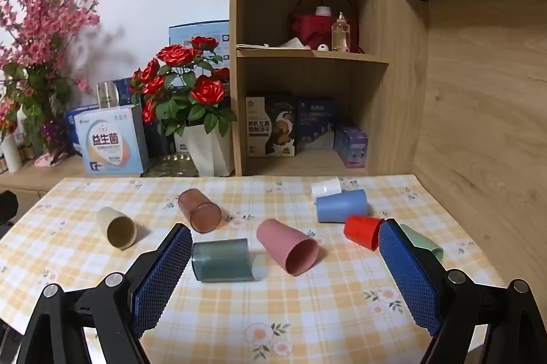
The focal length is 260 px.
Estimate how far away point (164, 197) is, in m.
0.62
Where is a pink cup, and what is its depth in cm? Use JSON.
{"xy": [290, 247], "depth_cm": 37.7}
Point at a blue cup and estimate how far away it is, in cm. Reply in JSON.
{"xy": [334, 208], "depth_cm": 51.6}
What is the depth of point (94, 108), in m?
0.89
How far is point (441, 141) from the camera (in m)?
0.59
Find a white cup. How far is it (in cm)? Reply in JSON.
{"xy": [327, 187], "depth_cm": 58.8}
